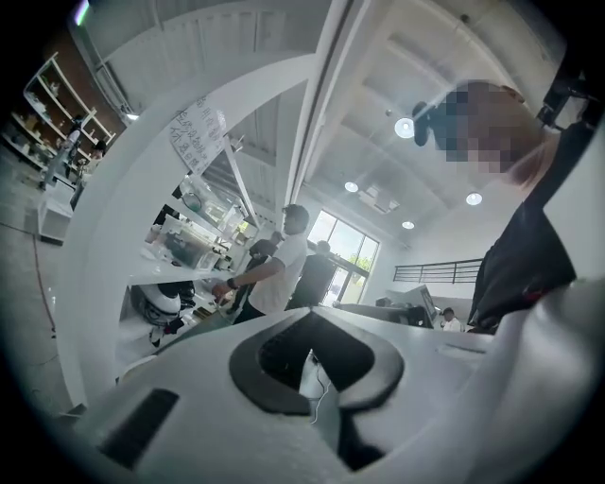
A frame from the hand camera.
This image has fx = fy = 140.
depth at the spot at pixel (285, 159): 1775 millimetres
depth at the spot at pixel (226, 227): 1164 millimetres
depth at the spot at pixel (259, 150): 2132 millimetres
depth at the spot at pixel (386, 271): 5983 millimetres
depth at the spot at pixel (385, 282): 5885 millimetres
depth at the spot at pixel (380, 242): 6241 millimetres
